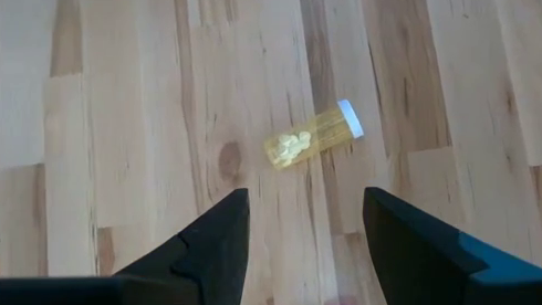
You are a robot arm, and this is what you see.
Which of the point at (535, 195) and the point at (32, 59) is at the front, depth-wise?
The closer one is the point at (535, 195).
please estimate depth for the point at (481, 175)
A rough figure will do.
I'd say 229mm.
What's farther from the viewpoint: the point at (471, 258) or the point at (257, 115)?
The more distant is the point at (257, 115).
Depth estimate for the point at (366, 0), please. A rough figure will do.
It's about 251mm away.
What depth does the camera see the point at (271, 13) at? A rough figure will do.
That's 263mm.
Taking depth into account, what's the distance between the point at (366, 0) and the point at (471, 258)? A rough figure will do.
It's about 229mm.
